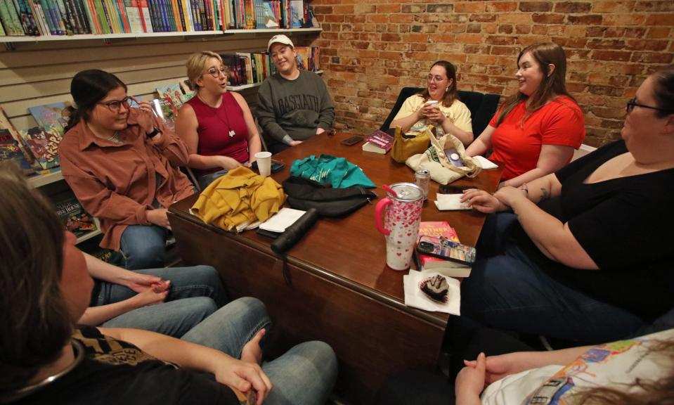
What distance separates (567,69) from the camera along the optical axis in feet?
8.54

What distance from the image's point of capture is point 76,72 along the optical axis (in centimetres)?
204

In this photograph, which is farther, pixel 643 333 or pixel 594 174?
pixel 594 174

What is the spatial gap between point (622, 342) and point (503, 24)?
9.29ft

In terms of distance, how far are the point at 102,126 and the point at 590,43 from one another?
3375 millimetres

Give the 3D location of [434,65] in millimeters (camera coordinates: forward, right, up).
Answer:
(2535, 777, 1093)

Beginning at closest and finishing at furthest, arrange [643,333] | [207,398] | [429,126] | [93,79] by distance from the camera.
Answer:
[207,398]
[643,333]
[93,79]
[429,126]

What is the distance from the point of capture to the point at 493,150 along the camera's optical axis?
2178mm

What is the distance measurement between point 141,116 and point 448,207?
1.70 meters

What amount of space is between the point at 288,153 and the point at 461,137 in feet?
4.39

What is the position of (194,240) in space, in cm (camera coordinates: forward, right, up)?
(137, -61, -16)

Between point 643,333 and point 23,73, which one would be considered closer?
point 643,333

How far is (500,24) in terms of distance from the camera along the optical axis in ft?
8.93

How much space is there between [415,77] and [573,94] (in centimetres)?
138

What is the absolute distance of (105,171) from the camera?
1594 mm

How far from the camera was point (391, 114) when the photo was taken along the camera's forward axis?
120 inches

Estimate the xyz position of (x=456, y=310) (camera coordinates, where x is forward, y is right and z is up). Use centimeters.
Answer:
(87, 32, -29)

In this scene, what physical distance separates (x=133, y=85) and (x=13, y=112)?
727 millimetres

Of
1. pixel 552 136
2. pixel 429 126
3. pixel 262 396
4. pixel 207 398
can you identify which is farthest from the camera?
pixel 429 126

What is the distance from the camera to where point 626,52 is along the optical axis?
7.87 feet

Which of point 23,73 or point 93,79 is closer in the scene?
point 93,79

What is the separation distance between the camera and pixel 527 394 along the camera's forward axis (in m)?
0.70

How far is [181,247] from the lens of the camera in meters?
1.45
